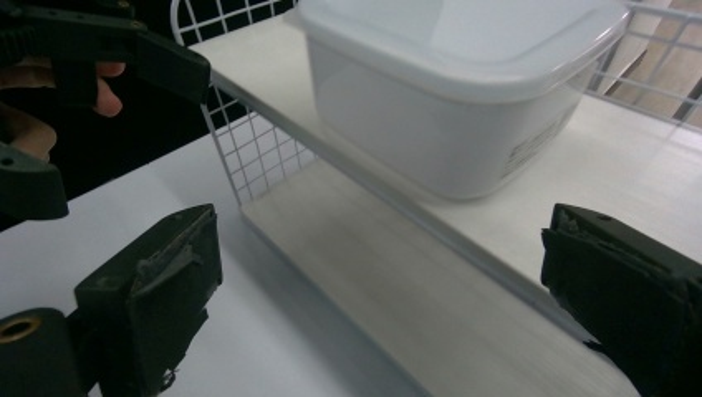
Q: Does this frame include the container? Answer yes or no.
A: Yes
Q: How far away does point (540, 32) sit from the point where this was shot in centimeters?
A: 15.2
Q: depth of point (522, 242)
[centimeters]
A: 14.9
